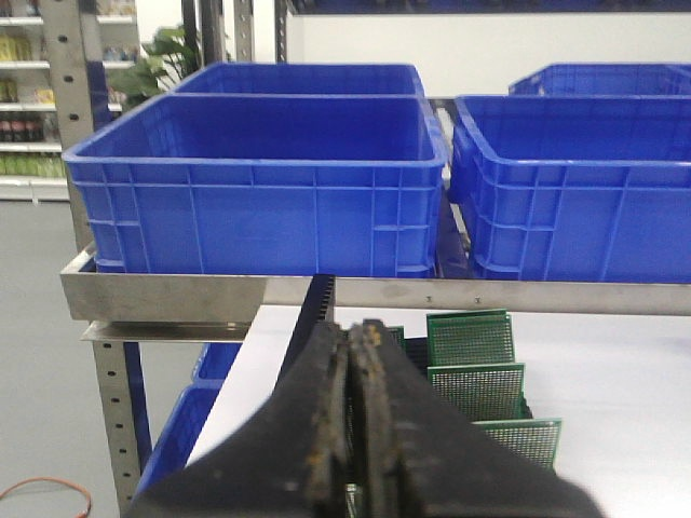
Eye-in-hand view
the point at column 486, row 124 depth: 849 mm
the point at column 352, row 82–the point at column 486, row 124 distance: 386 mm
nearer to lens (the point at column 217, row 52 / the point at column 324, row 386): The point at column 324, row 386
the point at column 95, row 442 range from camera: 1433 mm
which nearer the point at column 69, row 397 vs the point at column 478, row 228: The point at column 478, row 228
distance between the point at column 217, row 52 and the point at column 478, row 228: 931 mm
